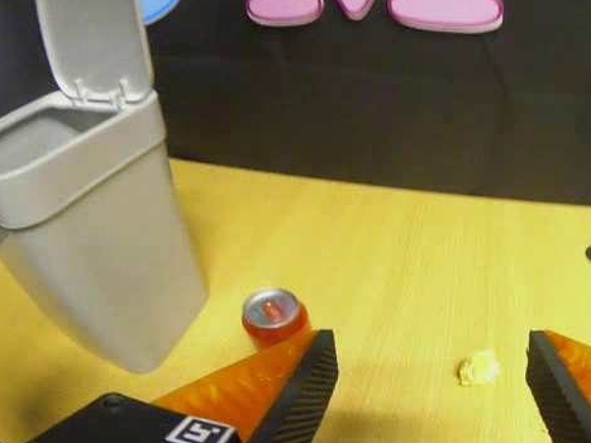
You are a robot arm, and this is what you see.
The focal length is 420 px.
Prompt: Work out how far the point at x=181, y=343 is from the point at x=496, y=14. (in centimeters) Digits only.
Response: 60.8

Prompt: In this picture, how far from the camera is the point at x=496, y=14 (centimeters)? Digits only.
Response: 40.1

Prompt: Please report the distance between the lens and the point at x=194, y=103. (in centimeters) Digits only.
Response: 68.9

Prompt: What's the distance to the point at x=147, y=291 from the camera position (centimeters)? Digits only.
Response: 40.4

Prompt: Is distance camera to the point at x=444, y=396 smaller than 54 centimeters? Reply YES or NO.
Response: YES

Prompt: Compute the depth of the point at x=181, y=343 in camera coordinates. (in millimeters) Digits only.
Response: 458

